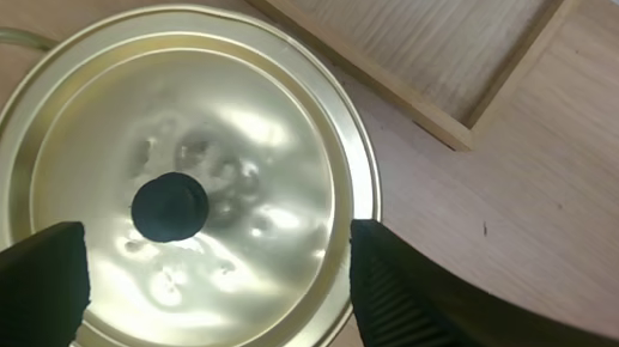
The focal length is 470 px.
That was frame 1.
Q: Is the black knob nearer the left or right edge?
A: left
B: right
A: A
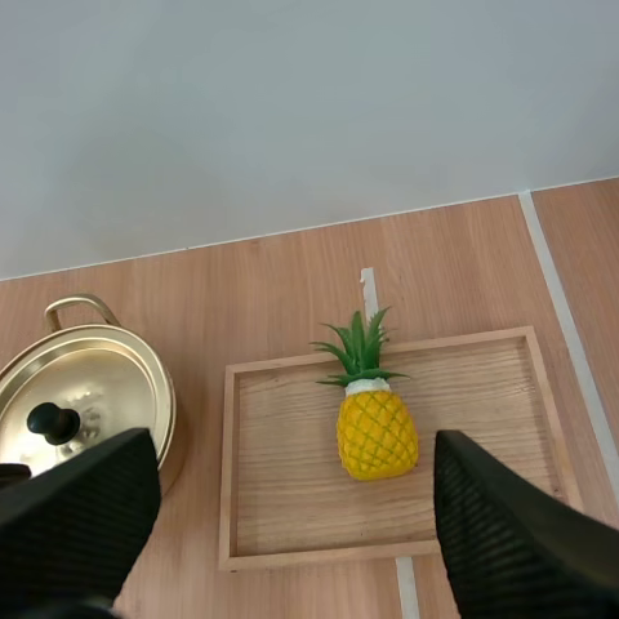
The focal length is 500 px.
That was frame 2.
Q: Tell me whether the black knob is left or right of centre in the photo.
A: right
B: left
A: B
